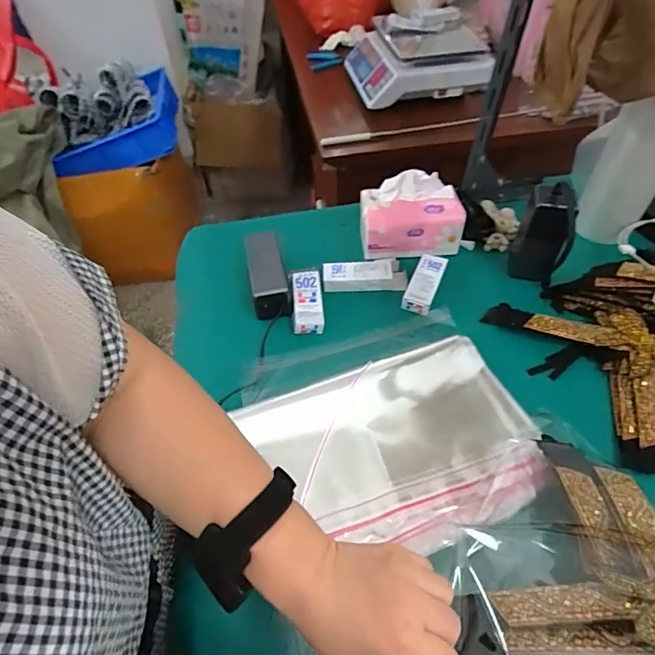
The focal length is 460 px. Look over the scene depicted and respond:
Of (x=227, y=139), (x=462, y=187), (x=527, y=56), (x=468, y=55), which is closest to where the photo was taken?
(x=462, y=187)

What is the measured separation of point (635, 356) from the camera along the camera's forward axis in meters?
0.549

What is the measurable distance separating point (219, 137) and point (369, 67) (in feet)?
2.951

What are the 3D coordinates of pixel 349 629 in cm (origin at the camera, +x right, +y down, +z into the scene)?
(1.4, 18.3, 27.6)

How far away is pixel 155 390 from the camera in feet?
1.028

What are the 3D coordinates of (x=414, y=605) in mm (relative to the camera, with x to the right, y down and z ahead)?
(54, 172, 282)

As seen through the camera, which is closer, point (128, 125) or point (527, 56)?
point (527, 56)

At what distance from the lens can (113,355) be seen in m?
0.269

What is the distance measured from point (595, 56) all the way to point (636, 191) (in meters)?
0.250

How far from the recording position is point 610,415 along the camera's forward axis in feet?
1.720

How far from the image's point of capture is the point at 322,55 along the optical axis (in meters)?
1.313

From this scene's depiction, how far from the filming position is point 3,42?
142.8 centimetres

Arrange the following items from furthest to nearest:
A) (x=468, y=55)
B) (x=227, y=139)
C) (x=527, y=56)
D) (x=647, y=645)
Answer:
(x=227, y=139) > (x=527, y=56) > (x=468, y=55) > (x=647, y=645)

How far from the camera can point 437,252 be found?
70.9cm

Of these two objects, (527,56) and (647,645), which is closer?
(647,645)

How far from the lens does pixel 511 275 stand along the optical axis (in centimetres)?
69.6

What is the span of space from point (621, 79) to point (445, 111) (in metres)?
0.587

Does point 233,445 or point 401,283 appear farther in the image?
point 401,283

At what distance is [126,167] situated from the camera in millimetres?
1469

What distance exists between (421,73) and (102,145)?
1.037 metres

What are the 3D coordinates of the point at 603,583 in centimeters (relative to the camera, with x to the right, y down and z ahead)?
(21.3, 19.7, 35.2)

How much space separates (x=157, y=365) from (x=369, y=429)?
280 mm

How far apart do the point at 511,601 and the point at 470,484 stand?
0.121 m
